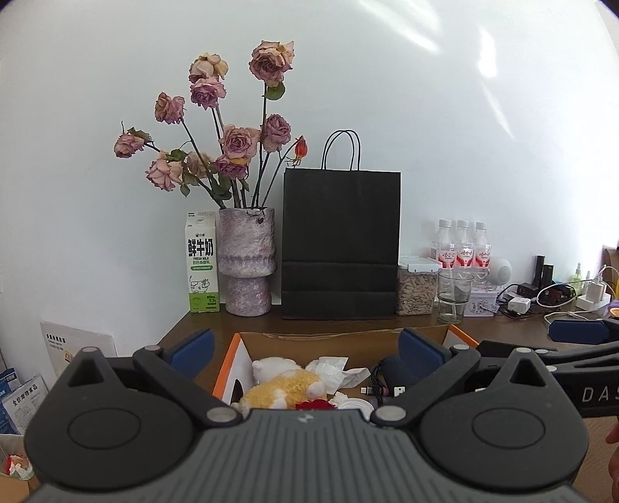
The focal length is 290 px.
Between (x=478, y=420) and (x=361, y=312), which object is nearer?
(x=478, y=420)

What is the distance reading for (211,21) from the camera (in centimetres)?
58.9

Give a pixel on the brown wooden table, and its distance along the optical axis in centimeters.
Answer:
(503, 329), 52.5 centimeters

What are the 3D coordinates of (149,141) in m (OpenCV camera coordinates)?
(-0.331, -0.247, 0.505)

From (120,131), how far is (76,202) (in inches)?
10.62

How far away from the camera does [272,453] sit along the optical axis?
0.047 meters

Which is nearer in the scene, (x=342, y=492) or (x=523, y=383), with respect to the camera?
(x=342, y=492)

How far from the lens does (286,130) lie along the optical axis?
0.505 m

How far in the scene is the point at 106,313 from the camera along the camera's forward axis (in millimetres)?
742

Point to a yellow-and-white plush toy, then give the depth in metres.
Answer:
(286, 382), 0.290 metres

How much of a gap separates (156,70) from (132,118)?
0.156m

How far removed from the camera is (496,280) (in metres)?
0.673

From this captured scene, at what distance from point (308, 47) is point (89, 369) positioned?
81.1 centimetres

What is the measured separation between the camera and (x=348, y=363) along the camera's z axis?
1.300 ft

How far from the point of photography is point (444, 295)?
608 millimetres

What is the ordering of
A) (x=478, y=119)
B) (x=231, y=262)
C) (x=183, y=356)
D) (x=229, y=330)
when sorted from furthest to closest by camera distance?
(x=478, y=119) → (x=231, y=262) → (x=229, y=330) → (x=183, y=356)

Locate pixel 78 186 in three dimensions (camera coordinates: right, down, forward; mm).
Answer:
(-711, -226, 670)

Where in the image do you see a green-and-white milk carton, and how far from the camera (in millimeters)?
(202, 263), 621 millimeters

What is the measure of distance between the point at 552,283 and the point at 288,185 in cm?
86.6

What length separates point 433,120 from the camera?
0.655m

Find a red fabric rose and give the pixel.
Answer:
(315, 405)

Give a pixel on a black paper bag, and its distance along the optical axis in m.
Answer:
(341, 244), 0.606 m
